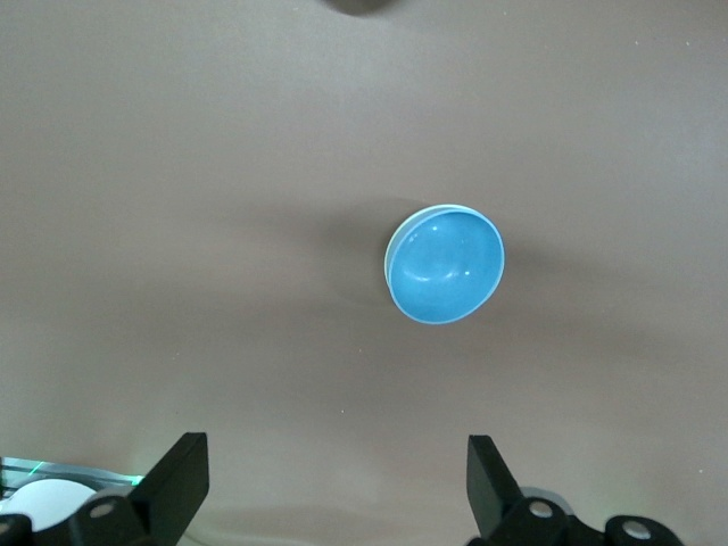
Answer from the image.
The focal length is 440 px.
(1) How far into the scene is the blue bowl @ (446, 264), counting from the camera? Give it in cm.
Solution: 53.6 centimeters
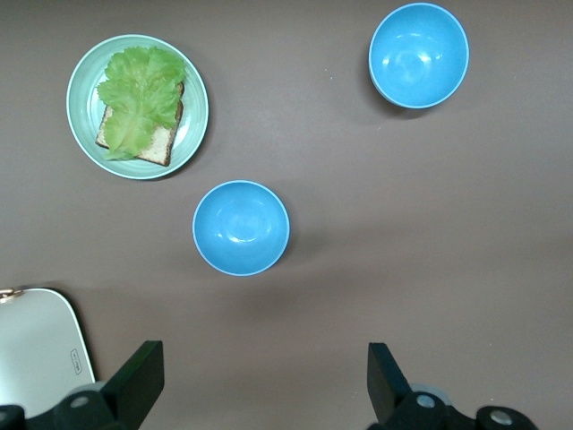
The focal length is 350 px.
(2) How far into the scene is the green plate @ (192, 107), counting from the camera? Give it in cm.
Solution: 50.3 centimeters
